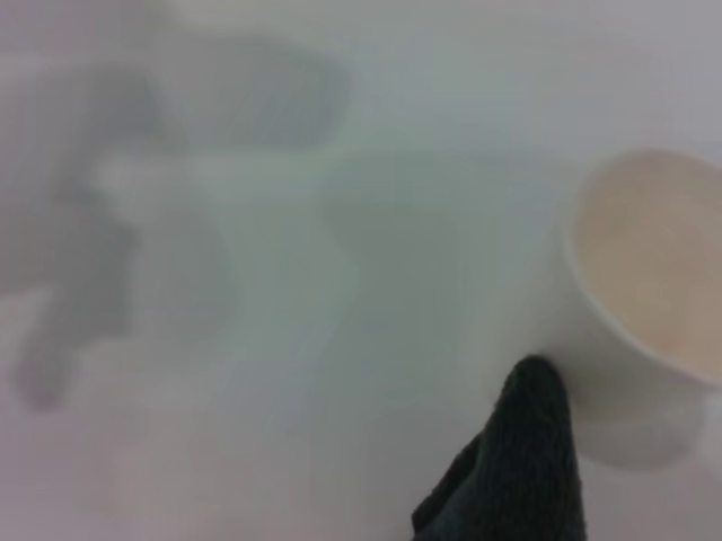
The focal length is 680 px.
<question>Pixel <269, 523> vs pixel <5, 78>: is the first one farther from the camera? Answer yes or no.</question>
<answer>No.</answer>
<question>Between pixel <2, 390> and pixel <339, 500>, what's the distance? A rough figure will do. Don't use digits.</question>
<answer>Eleven centimetres.</answer>
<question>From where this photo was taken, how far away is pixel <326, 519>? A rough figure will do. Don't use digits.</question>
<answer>Twenty-two centimetres.</answer>
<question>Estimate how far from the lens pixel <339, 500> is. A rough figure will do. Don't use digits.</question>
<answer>Twenty-two centimetres.</answer>
